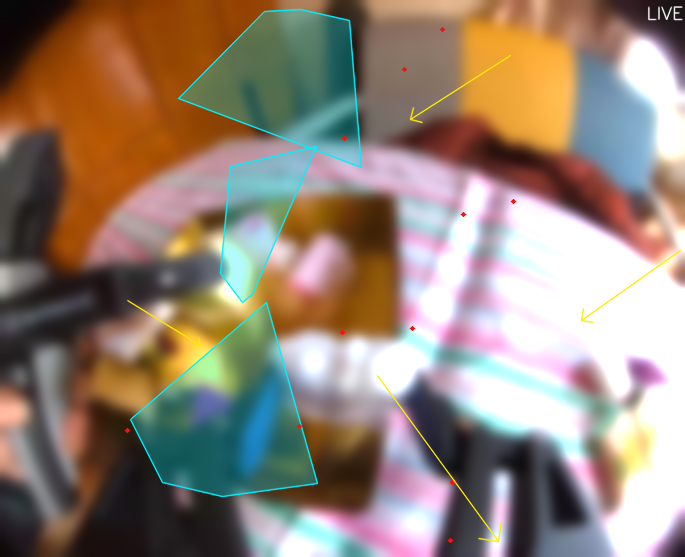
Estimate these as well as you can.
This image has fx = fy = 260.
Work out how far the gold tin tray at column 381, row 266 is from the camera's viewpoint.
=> ~26.5 cm
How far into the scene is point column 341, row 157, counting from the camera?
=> ~42.7 cm
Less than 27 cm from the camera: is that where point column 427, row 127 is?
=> No
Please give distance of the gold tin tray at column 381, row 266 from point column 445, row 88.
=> ~78.7 cm
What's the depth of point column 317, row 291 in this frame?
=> ~23.7 cm
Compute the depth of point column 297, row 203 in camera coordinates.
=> ~28.3 cm
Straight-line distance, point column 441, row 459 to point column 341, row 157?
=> ~47.6 cm
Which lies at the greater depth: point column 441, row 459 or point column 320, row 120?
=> Point column 320, row 120
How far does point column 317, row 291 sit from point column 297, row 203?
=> ~11.6 cm
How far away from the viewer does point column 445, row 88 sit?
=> ~59.7 cm
